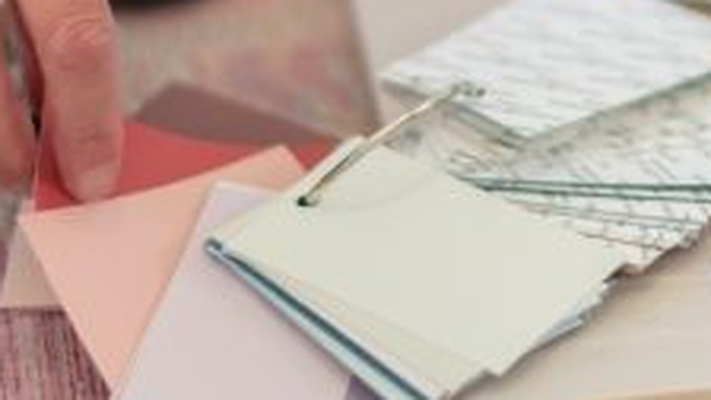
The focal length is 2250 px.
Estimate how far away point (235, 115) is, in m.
0.83
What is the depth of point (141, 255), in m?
0.74
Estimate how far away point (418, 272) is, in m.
0.70
